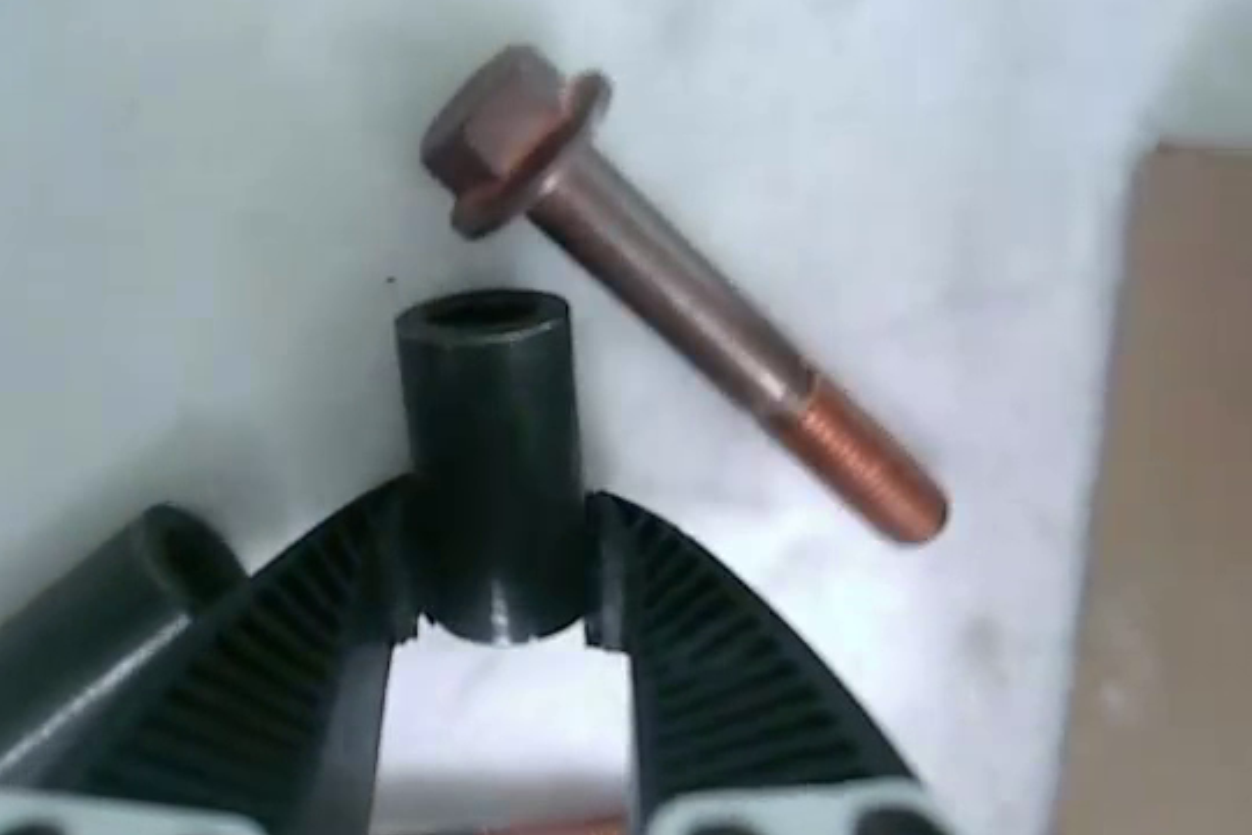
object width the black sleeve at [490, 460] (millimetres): 18
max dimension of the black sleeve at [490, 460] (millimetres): 38
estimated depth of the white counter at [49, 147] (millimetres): 105
